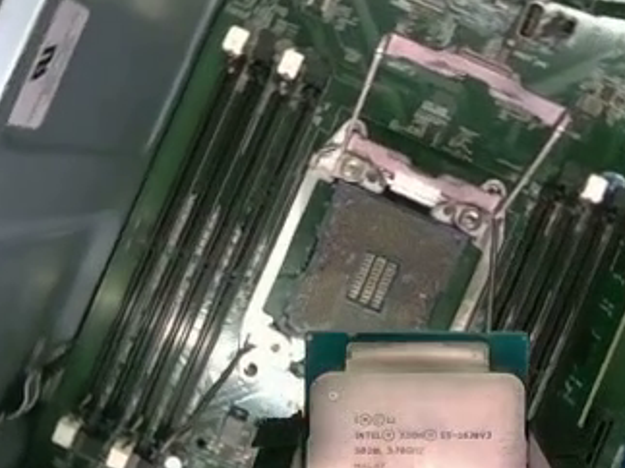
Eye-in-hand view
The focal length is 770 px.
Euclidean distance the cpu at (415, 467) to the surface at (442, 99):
16.2 cm.
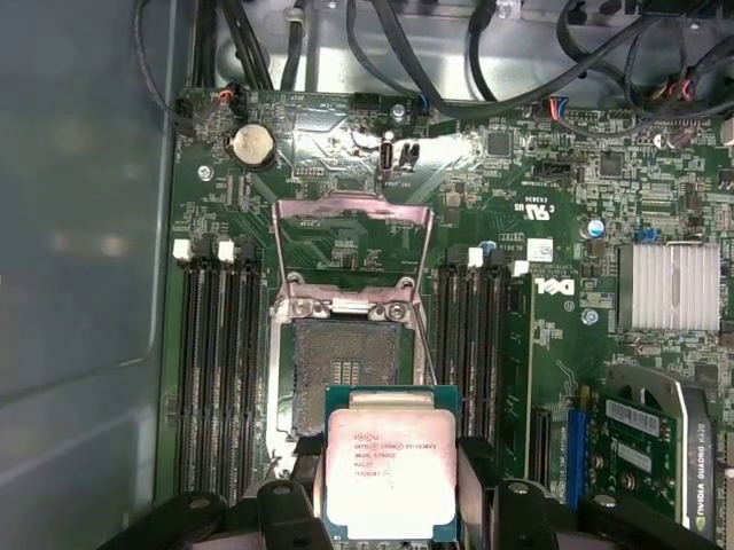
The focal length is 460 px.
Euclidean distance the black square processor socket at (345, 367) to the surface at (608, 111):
18.8 cm.
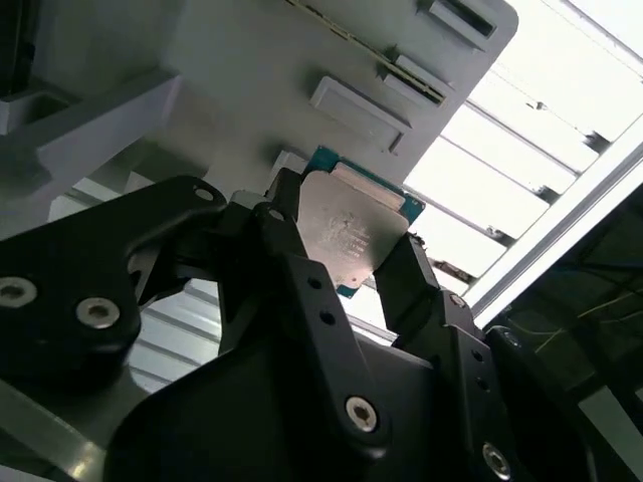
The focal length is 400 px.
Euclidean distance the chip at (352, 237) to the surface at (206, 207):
6.2 cm.
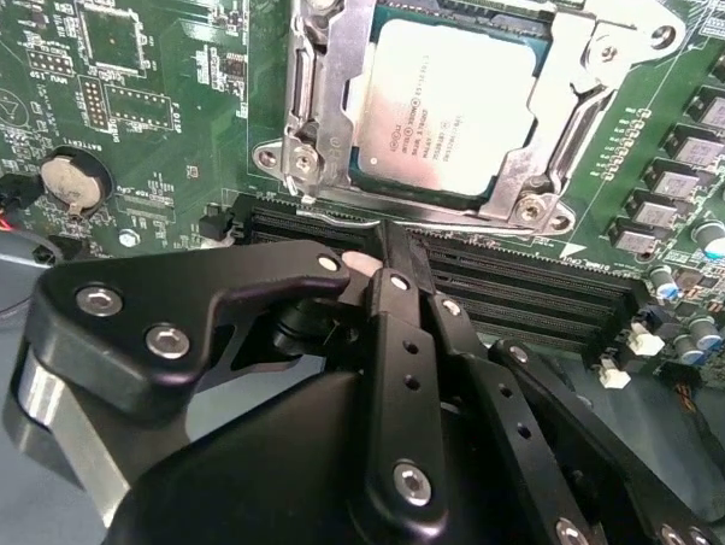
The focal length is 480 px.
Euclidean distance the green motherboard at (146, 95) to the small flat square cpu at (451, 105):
9.0 cm.
